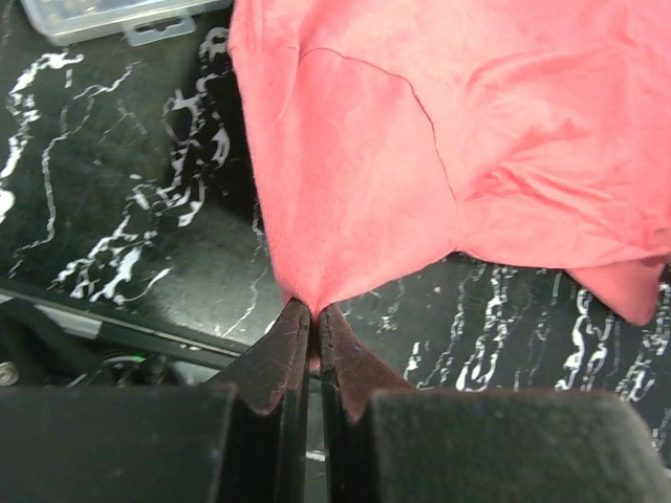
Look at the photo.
Prompt: The spot at pixel (6, 220) closer than 17 inches to the lens?
Response: Yes

Prompt: Is the distance from the camera to the spot at pixel (260, 384) greater than the distance to the spot at pixel (159, 341)?
Response: No

Prompt: Going by depth from the camera, is the spot at pixel (158, 339) the nearer one relative to the spot at pixel (586, 155)?
Response: Yes

Prompt: Can you measure the spot at pixel (6, 220) to the spot at pixel (260, 384)? No need to be exact.
Response: Around 11 inches, point to point.

Prompt: Which of these two is further from the camera: the spot at pixel (439, 320), the spot at pixel (643, 324)?
Response: The spot at pixel (643, 324) is the more distant one.

